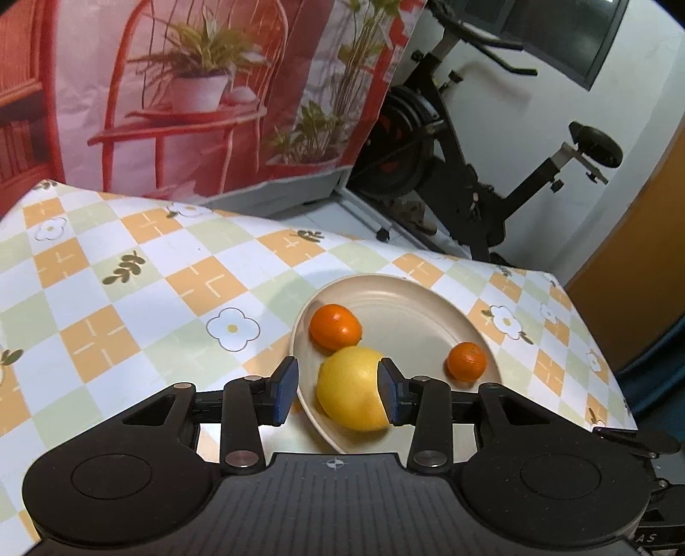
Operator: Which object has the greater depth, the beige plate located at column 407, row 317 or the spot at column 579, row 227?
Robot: The spot at column 579, row 227
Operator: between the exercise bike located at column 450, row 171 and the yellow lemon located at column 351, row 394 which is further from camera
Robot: The exercise bike
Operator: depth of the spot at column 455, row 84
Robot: 1130 mm
